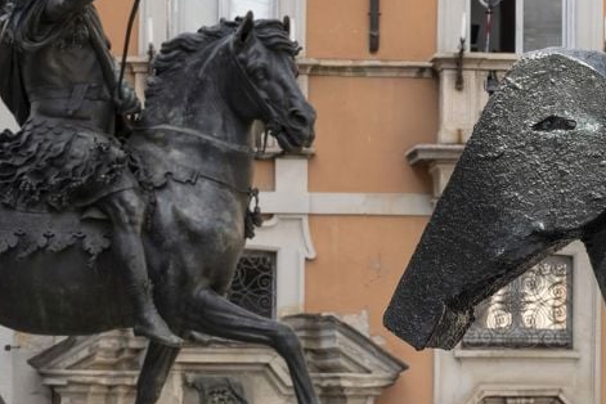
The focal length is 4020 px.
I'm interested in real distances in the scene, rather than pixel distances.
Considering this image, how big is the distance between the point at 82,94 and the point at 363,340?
64.3 feet

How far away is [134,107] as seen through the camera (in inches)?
651

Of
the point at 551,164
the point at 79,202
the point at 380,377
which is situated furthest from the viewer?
the point at 380,377

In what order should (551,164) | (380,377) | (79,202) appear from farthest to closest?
1. (380,377)
2. (79,202)
3. (551,164)

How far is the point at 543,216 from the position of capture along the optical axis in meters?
4.33

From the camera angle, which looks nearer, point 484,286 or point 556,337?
point 484,286

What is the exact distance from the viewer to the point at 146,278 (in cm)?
1576

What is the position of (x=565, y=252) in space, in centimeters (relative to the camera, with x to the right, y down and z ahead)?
(239, 46, 3664)

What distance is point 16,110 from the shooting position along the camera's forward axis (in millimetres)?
17083

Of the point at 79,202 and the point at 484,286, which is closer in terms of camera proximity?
the point at 484,286

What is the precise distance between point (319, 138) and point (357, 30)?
3.48 ft

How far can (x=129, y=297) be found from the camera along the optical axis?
1583 centimetres

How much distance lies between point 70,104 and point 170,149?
47cm

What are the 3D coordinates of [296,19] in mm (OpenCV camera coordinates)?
(-59, -1679, 37116)

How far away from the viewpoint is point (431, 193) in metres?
37.0

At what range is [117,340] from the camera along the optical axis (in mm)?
35105

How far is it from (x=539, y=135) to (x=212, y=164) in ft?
39.7

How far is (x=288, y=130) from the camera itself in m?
16.6

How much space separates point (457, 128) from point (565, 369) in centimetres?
241

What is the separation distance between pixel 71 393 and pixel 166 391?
94 cm

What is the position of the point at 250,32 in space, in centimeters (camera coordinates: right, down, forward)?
(-22, -71, 1692)

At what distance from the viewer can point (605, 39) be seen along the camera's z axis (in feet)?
121

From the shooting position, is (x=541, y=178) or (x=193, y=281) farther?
(x=193, y=281)
